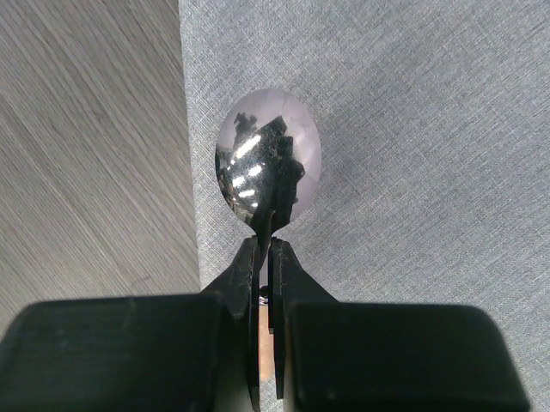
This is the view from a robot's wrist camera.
Please work out how wide the spoon at <268, 146> is.
(1) 2.2 centimetres (2) 4.0 centimetres (3) 7.1 centimetres
Answer: (2) 4.0 centimetres
Which sits further from the lens, the cloth at <424, 93> or the spoon at <268, 146>?
(1) the spoon (2) the cloth
Answer: (2) the cloth
